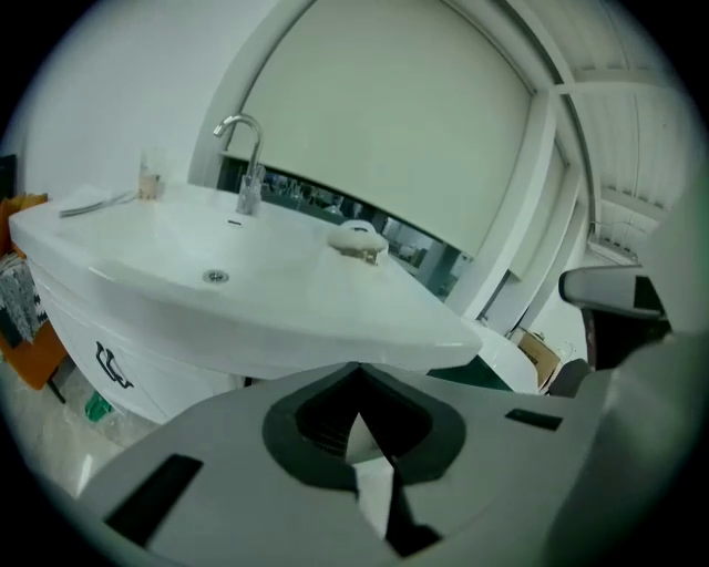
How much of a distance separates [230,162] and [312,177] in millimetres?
412

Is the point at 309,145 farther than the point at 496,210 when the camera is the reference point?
No

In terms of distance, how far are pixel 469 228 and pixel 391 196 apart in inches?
22.83

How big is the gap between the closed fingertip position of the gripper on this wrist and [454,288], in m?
1.274

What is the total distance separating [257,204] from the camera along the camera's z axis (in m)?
0.407

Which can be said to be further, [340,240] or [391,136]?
[391,136]

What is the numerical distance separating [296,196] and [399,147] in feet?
2.771

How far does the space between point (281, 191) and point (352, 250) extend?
104.1 cm

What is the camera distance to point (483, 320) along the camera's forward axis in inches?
61.46

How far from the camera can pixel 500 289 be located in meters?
1.611

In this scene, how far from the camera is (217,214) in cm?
37.1

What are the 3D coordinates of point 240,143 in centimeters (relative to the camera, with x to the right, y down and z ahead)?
(-46.2, -56.1, 48.0)

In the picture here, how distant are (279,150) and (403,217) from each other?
2.093 feet

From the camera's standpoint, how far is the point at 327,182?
2.109ft

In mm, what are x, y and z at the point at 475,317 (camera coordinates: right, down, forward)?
(928, 274, 1119)

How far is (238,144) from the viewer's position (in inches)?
18.90

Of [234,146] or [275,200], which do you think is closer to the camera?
[234,146]

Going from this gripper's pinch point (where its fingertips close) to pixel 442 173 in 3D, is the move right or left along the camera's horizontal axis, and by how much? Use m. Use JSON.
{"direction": "right", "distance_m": 0.440}

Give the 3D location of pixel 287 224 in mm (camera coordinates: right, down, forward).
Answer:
(-211, -180, 485)

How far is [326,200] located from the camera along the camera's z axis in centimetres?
128.8

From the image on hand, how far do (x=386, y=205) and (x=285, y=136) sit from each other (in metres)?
0.529

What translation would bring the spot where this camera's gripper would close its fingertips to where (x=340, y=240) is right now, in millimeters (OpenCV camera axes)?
(-51, -173, 366)

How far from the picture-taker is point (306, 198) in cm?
119.4

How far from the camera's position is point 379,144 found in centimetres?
60.4

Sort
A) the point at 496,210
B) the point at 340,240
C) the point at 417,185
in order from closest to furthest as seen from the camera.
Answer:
1. the point at 340,240
2. the point at 417,185
3. the point at 496,210

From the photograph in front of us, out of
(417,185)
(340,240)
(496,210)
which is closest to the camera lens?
(340,240)
